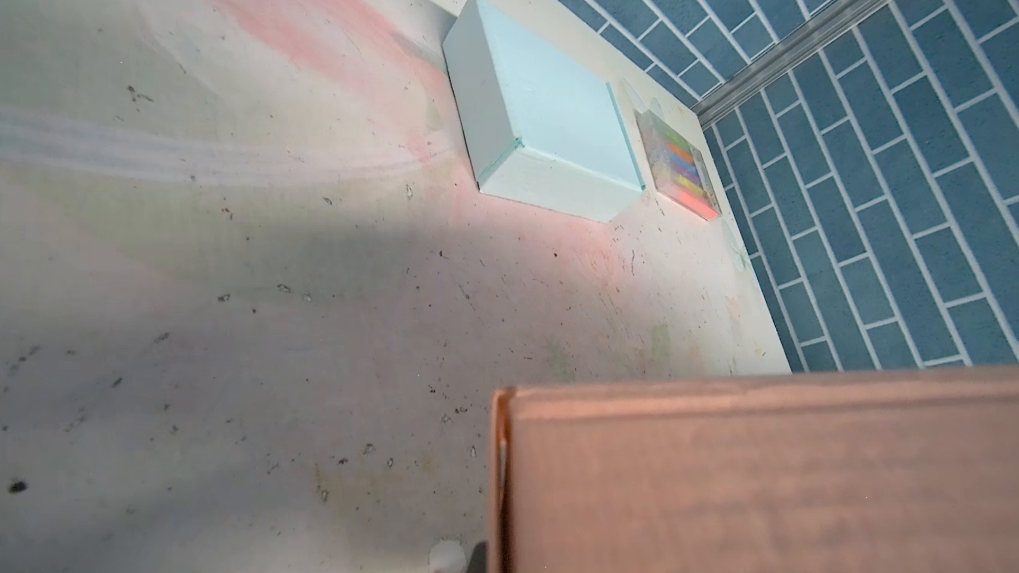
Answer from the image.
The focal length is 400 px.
Teleop here, how wide is the box seen at <547, 137> so I can set the jaws?
0.172 m
Estimate the camera's range to the box seen at <547, 137>.
0.258 m
